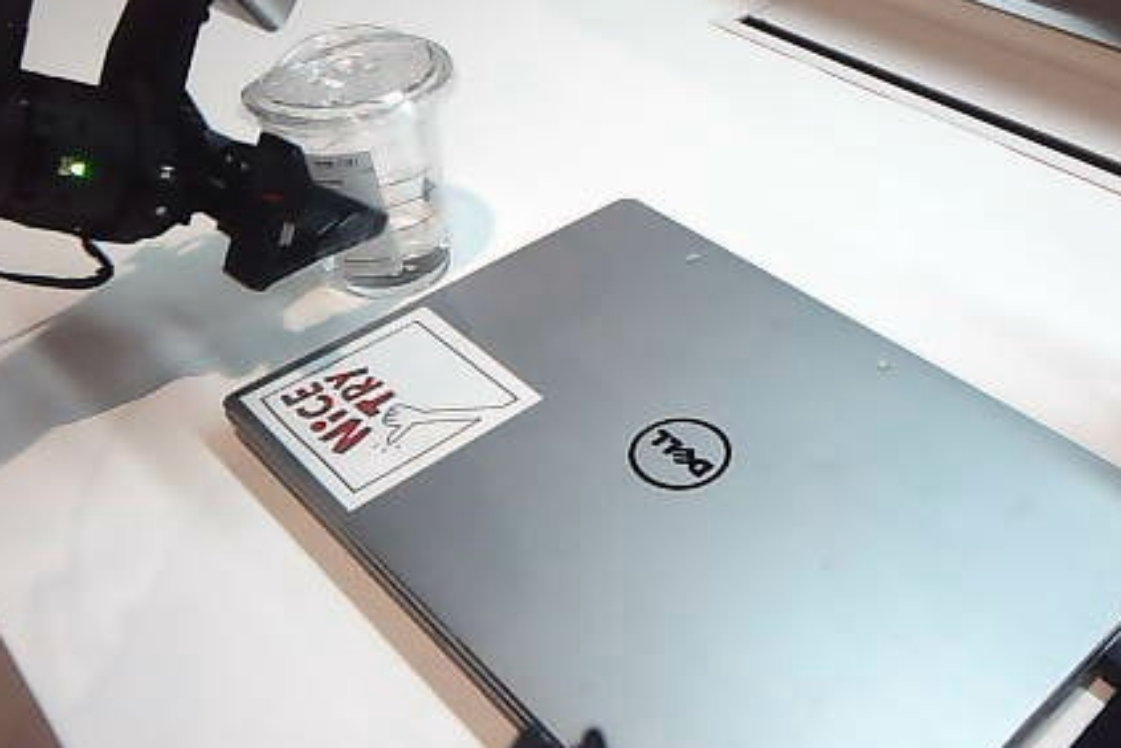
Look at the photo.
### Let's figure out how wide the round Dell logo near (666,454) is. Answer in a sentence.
The estimated width of the round Dell logo near (666,454) is 1.6 inches.

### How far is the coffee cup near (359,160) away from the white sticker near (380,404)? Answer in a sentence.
Measured in 3D, the distance from the coffee cup near (359,160) to the white sticker near (380,404) is 4.5 inches.

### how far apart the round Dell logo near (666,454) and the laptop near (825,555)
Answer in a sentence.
A string stretched from the round Dell logo near (666,454) to the laptop near (825,555) would measure 3.1 inches.

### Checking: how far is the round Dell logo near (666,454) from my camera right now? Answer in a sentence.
The distance from the camera to the round Dell logo near (666,454) is 18.5 inches.

